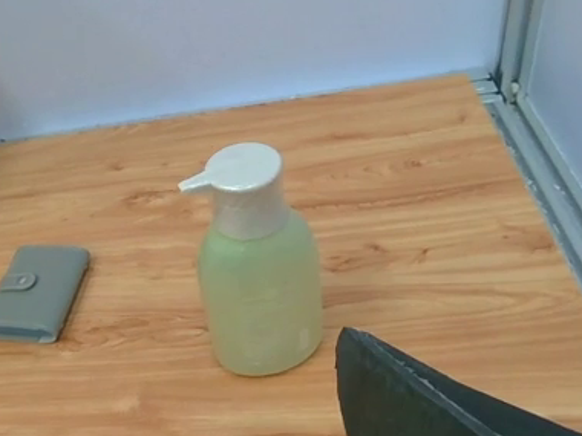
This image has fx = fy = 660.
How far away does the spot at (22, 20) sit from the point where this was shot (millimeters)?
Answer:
about 732 millimeters
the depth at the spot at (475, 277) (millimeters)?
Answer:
about 574 millimeters
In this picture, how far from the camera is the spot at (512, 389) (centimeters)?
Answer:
about 49.4 centimeters
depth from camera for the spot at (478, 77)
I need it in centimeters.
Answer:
about 83.2 centimeters
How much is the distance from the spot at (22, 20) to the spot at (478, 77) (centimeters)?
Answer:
about 53.2 centimeters
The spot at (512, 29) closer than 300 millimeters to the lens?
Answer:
no
